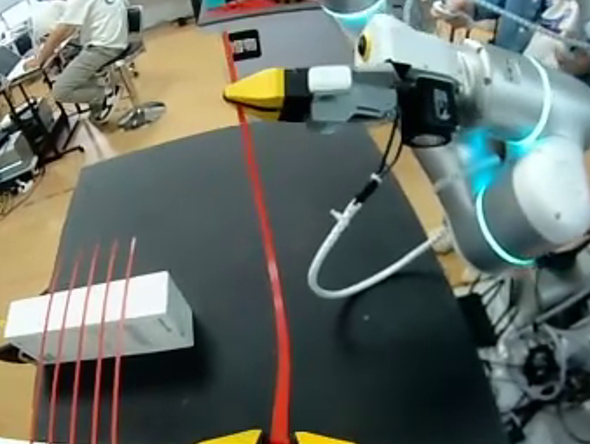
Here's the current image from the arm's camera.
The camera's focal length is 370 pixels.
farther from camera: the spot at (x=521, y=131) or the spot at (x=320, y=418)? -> The spot at (x=320, y=418)
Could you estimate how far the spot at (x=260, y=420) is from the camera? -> 42.2 cm
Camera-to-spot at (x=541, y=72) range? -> 29.0 cm
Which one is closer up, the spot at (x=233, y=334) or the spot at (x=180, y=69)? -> The spot at (x=233, y=334)
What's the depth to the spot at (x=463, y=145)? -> 35.8 cm
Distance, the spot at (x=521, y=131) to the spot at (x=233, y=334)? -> 44.9 cm
